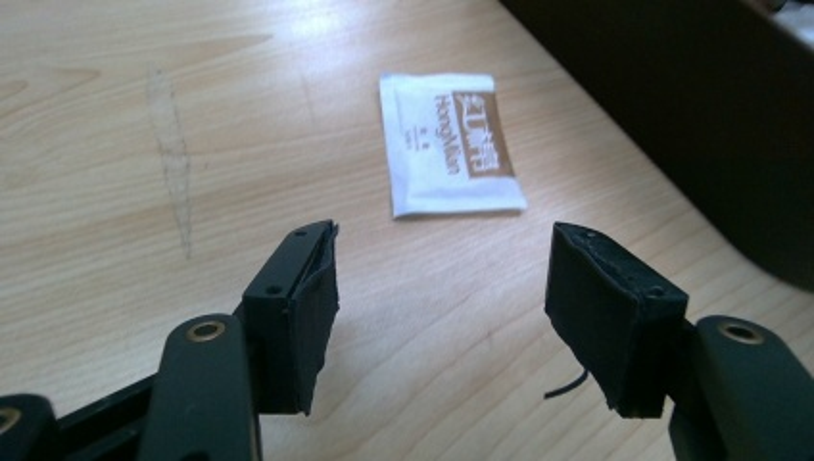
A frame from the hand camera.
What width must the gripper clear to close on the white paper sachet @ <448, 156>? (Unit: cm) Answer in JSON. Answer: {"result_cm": 4.7}
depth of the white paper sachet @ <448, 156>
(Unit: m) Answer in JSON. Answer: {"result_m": 0.161}
